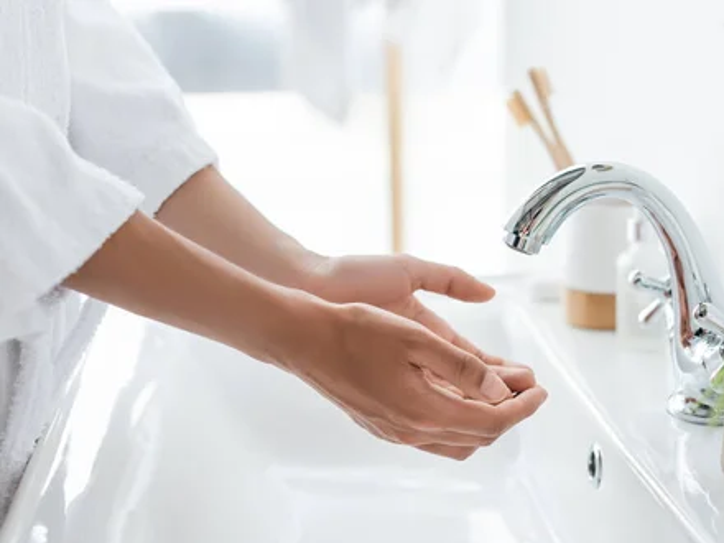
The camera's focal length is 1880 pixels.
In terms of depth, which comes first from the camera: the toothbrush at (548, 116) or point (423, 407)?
Point (423, 407)

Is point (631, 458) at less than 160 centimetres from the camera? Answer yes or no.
Yes

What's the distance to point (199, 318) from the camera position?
1.061 metres

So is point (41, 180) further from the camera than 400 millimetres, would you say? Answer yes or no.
Yes

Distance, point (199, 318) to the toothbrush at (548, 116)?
0.634 metres

